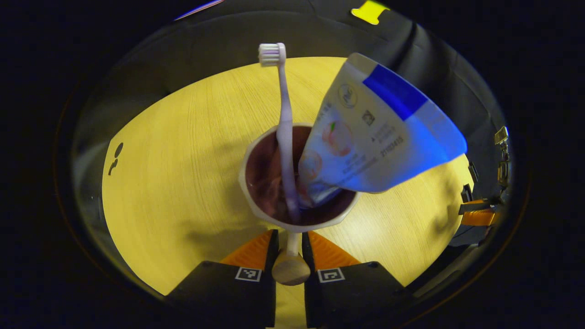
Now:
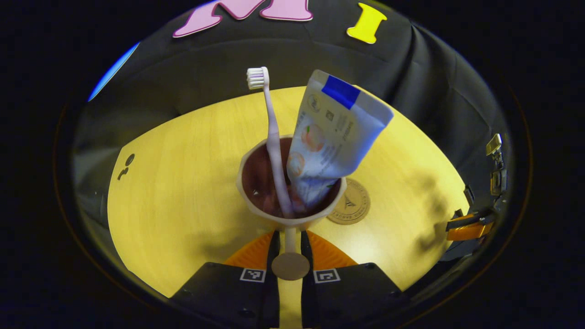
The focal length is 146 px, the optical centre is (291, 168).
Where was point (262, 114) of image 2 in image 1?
[263, 82]
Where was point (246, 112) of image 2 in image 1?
[247, 83]
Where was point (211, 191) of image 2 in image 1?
[218, 172]
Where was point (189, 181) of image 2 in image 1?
[188, 164]
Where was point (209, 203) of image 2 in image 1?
[217, 187]
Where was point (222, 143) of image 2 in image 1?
[224, 116]
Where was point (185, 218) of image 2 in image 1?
[189, 210]
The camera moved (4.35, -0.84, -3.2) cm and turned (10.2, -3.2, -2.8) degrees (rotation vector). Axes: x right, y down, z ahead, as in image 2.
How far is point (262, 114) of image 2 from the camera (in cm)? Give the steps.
Match in image 1: (263, 82)
Lens distortion: too large to triangulate
Depth by eye ≈ 34.6 cm
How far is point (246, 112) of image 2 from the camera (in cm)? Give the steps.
Match in image 1: (247, 83)
Lens distortion: too large to triangulate
Depth by eye ≈ 35.3 cm
